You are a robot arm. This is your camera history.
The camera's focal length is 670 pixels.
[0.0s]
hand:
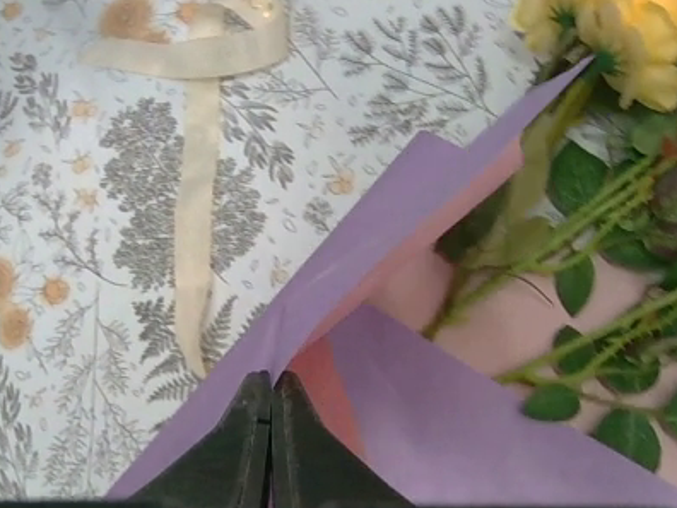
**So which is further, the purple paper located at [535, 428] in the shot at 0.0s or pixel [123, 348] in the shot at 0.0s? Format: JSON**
{"result": "pixel [123, 348] in the shot at 0.0s"}

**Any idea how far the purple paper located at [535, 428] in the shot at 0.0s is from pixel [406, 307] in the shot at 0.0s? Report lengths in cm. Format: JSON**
{"result_cm": 8.9}

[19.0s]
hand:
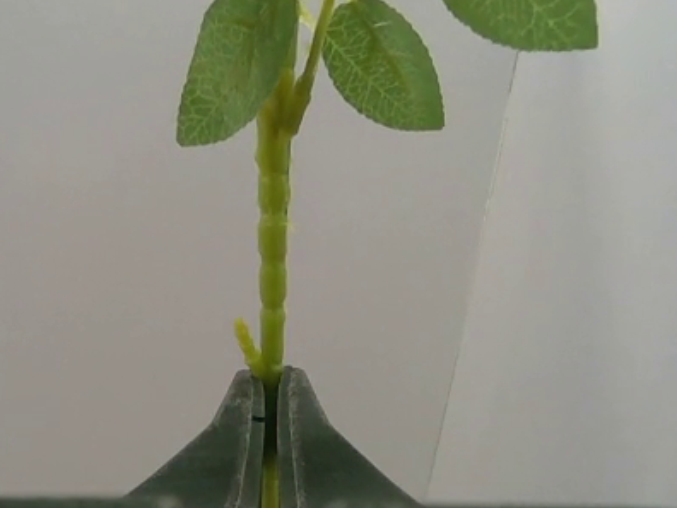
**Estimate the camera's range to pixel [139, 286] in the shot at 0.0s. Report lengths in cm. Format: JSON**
{"result_cm": 41.9}

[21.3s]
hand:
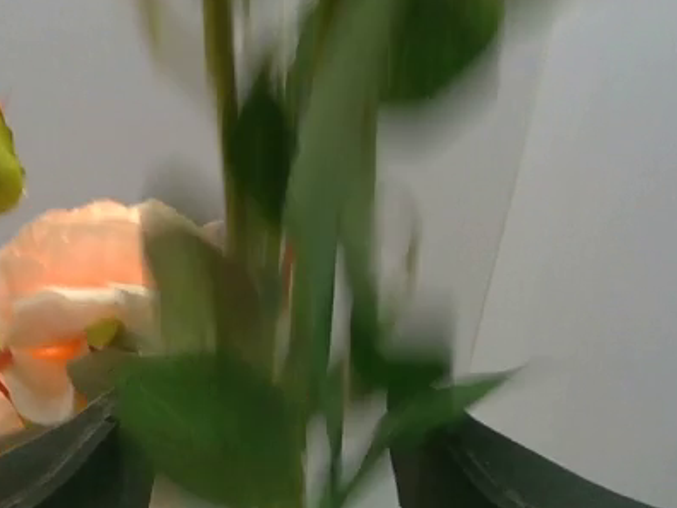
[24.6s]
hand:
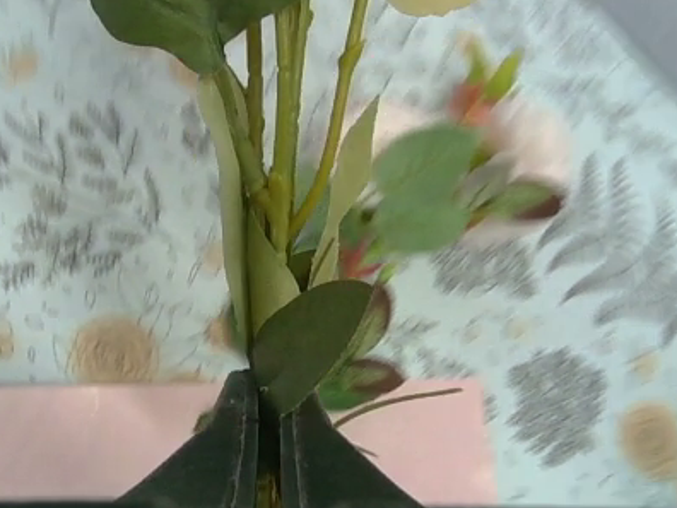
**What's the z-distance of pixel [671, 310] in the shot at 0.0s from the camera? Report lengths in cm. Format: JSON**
{"result_cm": 31.9}

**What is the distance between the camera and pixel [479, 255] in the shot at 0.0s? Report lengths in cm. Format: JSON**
{"result_cm": 33.9}

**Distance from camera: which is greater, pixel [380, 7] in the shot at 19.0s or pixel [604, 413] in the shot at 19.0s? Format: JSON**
{"result": "pixel [604, 413] in the shot at 19.0s"}

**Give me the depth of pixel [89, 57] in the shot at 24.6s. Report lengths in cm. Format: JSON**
{"result_cm": 34.4}

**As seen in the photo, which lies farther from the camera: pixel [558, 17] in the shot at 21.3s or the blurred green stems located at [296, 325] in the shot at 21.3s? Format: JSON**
{"result": "pixel [558, 17] in the shot at 21.3s"}

